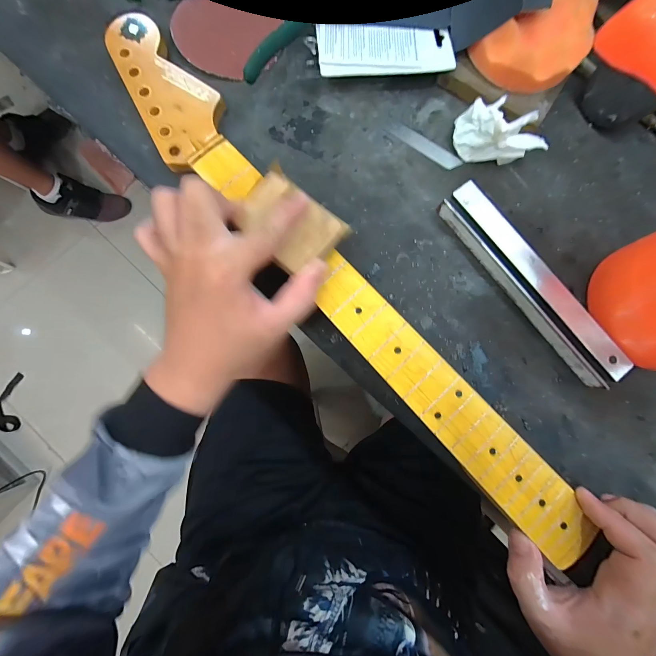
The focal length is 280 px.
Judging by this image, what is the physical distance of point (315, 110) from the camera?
304mm

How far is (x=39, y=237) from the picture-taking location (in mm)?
1025

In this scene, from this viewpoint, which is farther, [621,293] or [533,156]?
[533,156]

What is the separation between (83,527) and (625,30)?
0.50 metres

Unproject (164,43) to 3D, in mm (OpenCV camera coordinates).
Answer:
(-171, -297, 295)

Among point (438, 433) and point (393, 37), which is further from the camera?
point (393, 37)

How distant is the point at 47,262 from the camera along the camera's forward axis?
1.06 m

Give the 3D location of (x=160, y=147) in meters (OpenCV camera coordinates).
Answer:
(-0.162, -0.174, 0.273)

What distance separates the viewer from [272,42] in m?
0.27

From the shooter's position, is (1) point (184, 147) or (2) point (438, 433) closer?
(2) point (438, 433)

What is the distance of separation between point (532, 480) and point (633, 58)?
308mm

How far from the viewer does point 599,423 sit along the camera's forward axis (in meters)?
0.27

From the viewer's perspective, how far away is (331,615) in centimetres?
25.9

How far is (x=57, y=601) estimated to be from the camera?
199mm

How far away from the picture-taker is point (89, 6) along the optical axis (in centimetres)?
31.1

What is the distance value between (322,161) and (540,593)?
0.43 m

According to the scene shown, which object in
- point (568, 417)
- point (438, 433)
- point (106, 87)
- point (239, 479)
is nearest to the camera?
point (438, 433)

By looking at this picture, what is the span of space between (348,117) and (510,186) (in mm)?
188

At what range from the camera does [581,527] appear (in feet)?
0.77

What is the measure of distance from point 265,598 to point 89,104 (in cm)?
51.9

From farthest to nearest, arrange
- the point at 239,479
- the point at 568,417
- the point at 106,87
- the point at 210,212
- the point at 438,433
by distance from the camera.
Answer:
the point at 239,479 > the point at 106,87 > the point at 568,417 > the point at 438,433 > the point at 210,212

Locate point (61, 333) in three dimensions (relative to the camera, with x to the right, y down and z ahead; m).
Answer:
(-1.059, 0.023, 1.123)

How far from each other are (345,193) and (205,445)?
413 mm
